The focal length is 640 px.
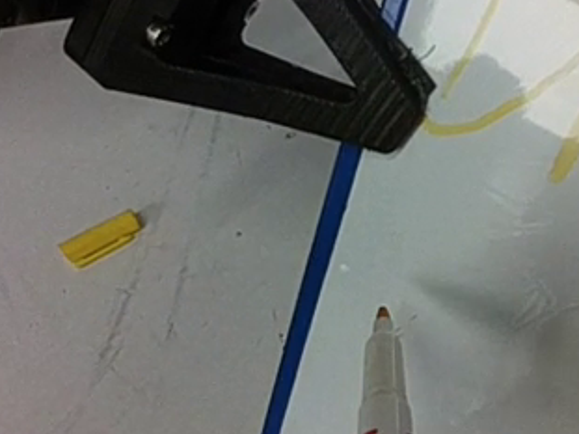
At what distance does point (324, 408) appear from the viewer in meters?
0.191

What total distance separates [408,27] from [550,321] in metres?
0.080

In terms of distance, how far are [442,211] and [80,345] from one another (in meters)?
0.195

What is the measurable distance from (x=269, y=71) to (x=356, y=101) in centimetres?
2.6

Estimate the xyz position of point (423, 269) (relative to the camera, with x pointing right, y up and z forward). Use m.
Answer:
(0.034, -0.013, 0.161)

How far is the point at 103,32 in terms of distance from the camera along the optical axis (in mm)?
147

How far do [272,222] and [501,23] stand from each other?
0.190m

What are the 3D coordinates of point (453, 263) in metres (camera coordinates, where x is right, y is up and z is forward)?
(0.041, -0.012, 0.156)

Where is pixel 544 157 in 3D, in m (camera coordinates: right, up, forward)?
(0.058, 0.013, 0.137)

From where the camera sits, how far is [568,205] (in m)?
0.137

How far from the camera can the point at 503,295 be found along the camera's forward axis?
0.152 metres

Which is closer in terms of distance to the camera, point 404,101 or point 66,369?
point 404,101

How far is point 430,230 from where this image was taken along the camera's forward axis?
0.157 meters

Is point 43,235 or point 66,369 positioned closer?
point 66,369

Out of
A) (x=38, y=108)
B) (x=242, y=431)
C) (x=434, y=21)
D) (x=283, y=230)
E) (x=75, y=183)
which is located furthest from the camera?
(x=38, y=108)

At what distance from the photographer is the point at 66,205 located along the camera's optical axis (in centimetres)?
33.0

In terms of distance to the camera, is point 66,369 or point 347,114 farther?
point 66,369

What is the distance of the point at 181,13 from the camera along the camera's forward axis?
0.480 ft

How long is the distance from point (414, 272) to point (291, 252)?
0.139 metres

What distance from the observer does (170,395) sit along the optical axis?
265 millimetres

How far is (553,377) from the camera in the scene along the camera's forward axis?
15.1cm

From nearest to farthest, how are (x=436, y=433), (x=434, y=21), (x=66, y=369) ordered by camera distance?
(x=434, y=21) → (x=436, y=433) → (x=66, y=369)

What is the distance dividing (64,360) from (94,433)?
0.126ft
